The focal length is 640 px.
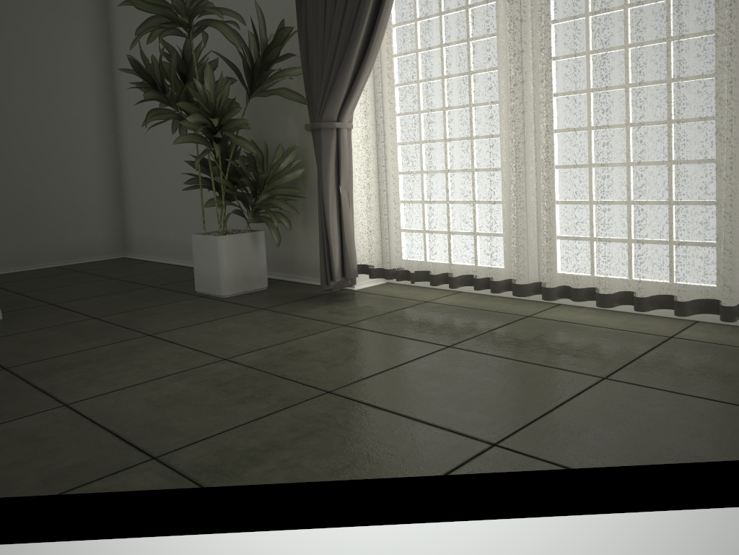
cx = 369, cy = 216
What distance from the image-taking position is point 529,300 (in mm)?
3168

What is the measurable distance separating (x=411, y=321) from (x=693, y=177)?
4.20 ft

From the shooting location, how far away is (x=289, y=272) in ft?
13.5

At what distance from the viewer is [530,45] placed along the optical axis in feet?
8.92

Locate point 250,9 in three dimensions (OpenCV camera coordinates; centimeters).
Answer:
(-78, -136, 418)

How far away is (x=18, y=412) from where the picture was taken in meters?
1.96

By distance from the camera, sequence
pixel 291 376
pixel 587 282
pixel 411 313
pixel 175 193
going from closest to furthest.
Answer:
1. pixel 291 376
2. pixel 587 282
3. pixel 411 313
4. pixel 175 193

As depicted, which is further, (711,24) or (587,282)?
(587,282)

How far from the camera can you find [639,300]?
2.44 m

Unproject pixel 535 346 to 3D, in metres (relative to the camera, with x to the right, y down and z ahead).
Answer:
(0.62, 0.48, 2.39)

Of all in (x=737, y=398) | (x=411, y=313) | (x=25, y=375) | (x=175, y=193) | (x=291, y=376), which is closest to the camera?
(x=737, y=398)

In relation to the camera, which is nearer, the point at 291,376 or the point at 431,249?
the point at 291,376

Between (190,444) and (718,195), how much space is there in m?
1.96

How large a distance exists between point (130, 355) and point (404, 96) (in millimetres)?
1773

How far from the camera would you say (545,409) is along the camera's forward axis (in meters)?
1.78

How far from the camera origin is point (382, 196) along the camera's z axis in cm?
341

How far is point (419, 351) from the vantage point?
7.86 feet

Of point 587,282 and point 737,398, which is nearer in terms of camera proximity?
point 737,398

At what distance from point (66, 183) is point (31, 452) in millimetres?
4235

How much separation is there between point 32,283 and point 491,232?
3.36 meters

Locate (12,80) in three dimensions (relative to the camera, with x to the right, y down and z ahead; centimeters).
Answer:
(-287, -110, 512)

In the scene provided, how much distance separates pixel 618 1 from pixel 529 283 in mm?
1206

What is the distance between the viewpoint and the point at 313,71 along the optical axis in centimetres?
341
